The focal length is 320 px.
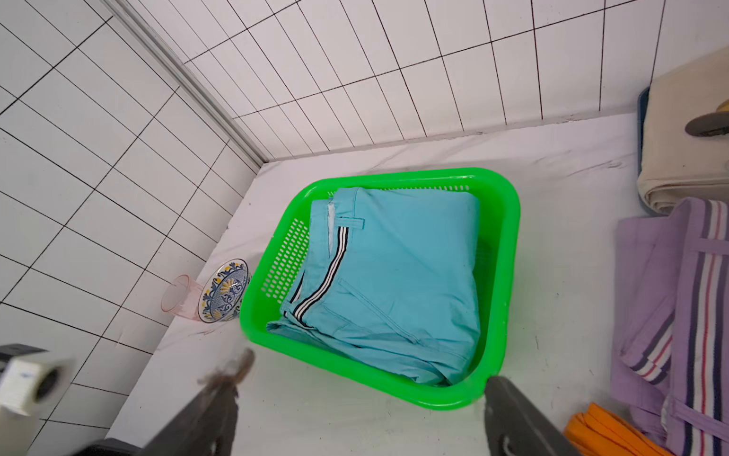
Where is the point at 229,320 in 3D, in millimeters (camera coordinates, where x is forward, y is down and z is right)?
(637, 169, -267)

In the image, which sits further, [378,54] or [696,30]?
[378,54]

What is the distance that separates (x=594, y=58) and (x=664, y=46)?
0.241 feet

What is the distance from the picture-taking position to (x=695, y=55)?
395mm

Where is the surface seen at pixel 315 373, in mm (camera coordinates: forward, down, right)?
(482, 200, -74)

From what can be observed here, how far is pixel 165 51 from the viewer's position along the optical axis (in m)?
0.722

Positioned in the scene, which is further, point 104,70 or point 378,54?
point 104,70

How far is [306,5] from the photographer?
1.713 feet

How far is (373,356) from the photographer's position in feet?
1.170

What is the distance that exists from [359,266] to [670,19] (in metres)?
0.480

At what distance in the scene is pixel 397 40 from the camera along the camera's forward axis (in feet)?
1.689

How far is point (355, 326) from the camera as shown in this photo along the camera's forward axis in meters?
0.404

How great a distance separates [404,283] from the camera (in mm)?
406

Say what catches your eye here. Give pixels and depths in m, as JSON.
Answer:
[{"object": "green basket", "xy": [506, 273], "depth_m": 0.323}, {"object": "sky blue pants", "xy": [390, 282], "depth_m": 0.417}]

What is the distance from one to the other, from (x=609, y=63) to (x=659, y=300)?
1.016 feet

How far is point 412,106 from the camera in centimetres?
60.8

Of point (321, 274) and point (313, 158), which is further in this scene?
point (313, 158)

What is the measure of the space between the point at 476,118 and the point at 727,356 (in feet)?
1.429
